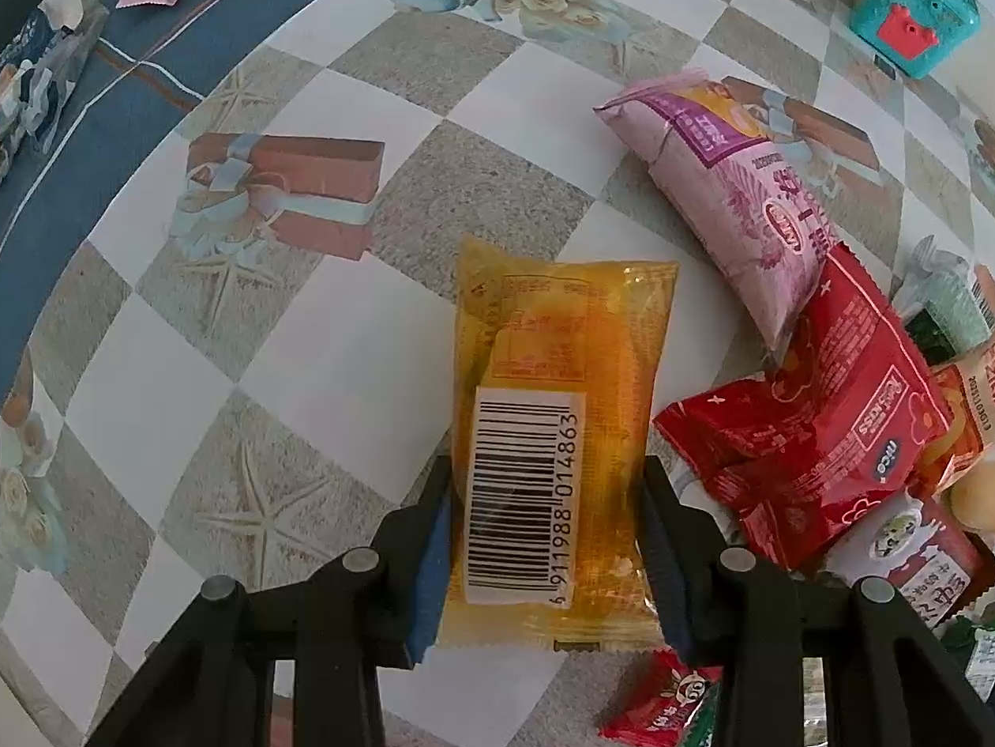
> Trimming a strip off just one side edge, which side, left or right, would you crop to cut out the barcode label @ 529,435 but keep the pink packet @ 713,160?
Left
> Which side of the pink packet @ 713,160 is the midpoint between the barcode label @ 529,435 and the pink packet @ 713,160, right or left?
Left
> If a horizontal line sweeps down the photo from its top edge, which would it touch first, the pink packet @ 713,160 or the barcode label @ 529,435?
The pink packet
